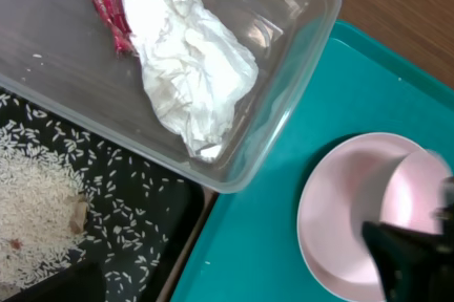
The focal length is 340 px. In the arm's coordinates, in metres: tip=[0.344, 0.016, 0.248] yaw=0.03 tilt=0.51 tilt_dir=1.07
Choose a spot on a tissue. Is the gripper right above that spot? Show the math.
Tissue: at (199, 66)
Where the gripper would land: (200, 186)
Gap right in the image ≈ -0.004 m
Gap up in the image ≈ 0.109 m
Image right, in the arm's axes = (cos(yaw), sin(yaw)) = (cos(0.03), sin(0.03)) = (1.000, 0.030)
Image up, in the arm's axes = (-sin(yaw), cos(yaw)) = (-0.030, 1.000)
Move = gap right · image right + gap up · image up = -0.004 · (1.000, 0.030) + 0.109 · (-0.030, 1.000) = (-0.007, 0.109) m
New position = tip + move = (0.344, 0.016) + (-0.007, 0.109) = (0.337, 0.125) m
Length of the move = √((-0.007)² + 0.109²) = 0.109 m
Lined up (within 0.02 m)? 0.109 ≥ 0.02, so no
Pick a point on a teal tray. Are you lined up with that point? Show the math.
Teal tray: at (250, 299)
Where the gripper would land: (200, 186)
Gap right in the image ≈ 0.052 m
Gap up in the image ≈ -0.122 m
Image right, in the arm's axes = (cos(yaw), sin(yaw)) = (cos(0.03), sin(0.03)) = (1.000, 0.030)
Image up, in the arm's axes = (-sin(yaw), cos(yaw)) = (-0.030, 1.000)
Move = gap right · image right + gap up · image up = 0.052 · (1.000, 0.030) + (-0.122) · (-0.030, 1.000) = (0.056, -0.120) m
New position = tip + move = (0.344, 0.016) + (0.056, -0.120) = (0.400, -0.104) m
Length of the move = √(0.056² + (-0.120)²) = 0.132 m
Lined up (within 0.02 m)? 0.132 ≥ 0.02, so no
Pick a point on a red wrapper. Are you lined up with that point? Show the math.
Red wrapper: at (112, 5)
Where the gripper would land: (200, 186)
Gap right in the image ≈ -0.073 m
Gap up in the image ≈ 0.153 m
Image right, in the arm's axes = (cos(yaw), sin(yaw)) = (cos(0.03), sin(0.03)) = (1.000, 0.030)
Image up, in the arm's axes = (-sin(yaw), cos(yaw)) = (-0.030, 1.000)
Move = gap right · image right + gap up · image up = -0.073 · (1.000, 0.030) + 0.153 · (-0.030, 1.000) = (-0.078, 0.151) m
New position = tip + move = (0.344, 0.016) + (-0.078, 0.151) = (0.266, 0.167) m
Length of the move = √((-0.078)² + 0.151²) = 0.170 m
Lined up (within 0.02 m)? 0.170 ≥ 0.02, so no
